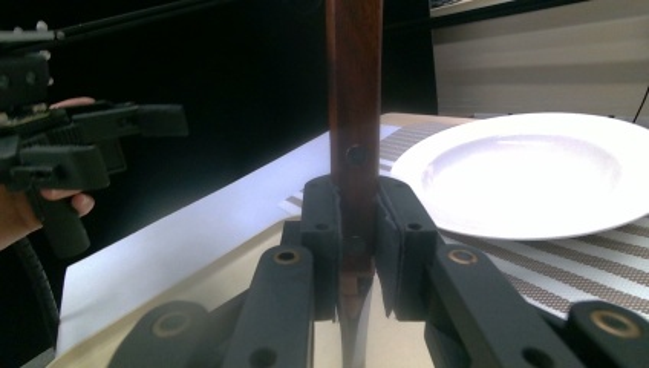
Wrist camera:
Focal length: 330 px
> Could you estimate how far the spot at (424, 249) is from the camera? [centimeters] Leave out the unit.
7.2
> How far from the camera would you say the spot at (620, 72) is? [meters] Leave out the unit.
1.099
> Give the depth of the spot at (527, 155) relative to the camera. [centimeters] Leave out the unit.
33.0
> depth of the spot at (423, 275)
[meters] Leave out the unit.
0.074
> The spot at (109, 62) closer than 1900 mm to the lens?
Yes
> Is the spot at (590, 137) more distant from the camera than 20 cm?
Yes
